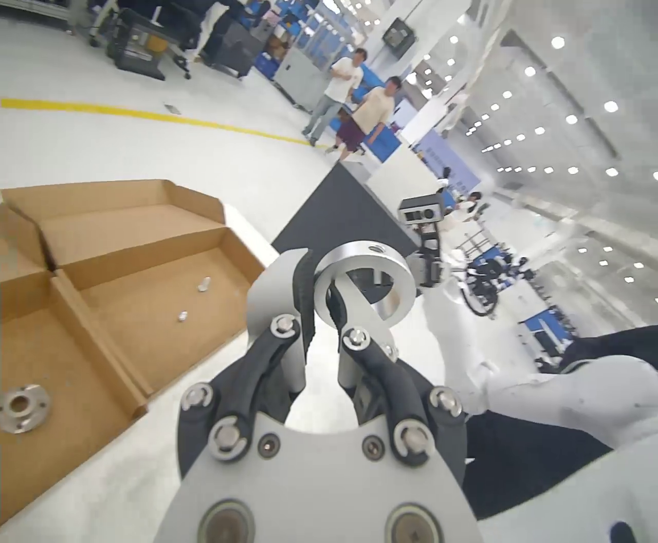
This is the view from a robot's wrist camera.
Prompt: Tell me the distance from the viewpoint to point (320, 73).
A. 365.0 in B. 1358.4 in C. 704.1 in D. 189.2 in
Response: D

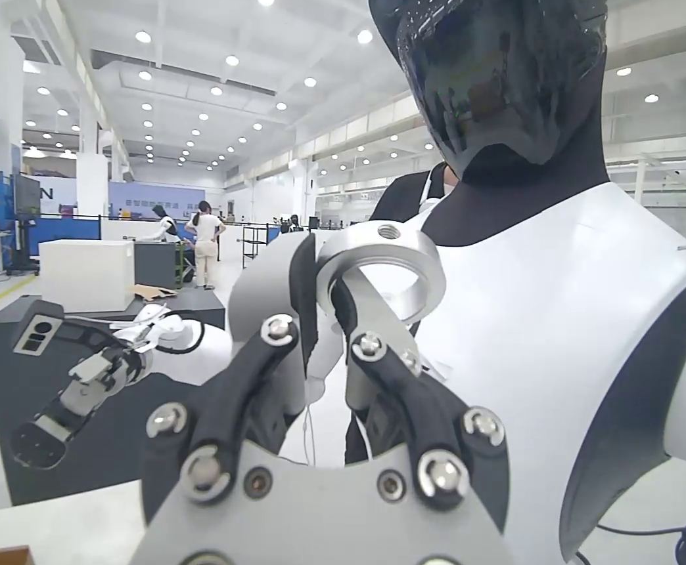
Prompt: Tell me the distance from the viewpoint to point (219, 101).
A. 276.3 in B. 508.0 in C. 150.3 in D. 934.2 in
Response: A

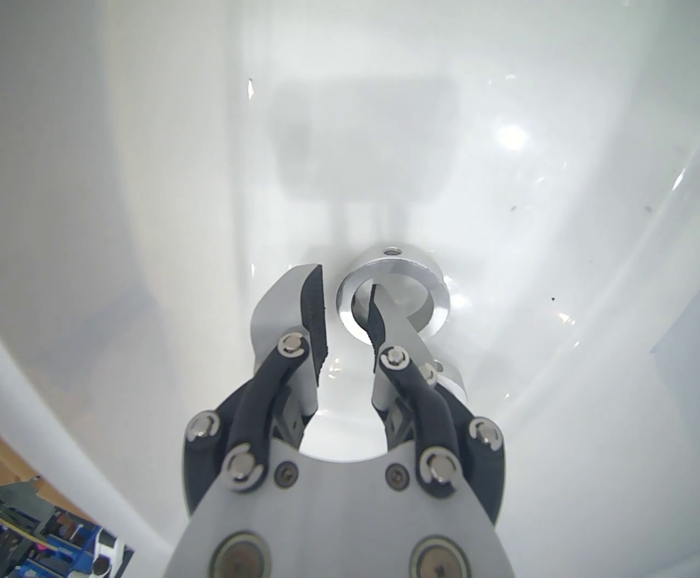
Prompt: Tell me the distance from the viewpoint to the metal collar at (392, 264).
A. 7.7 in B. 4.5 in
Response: B

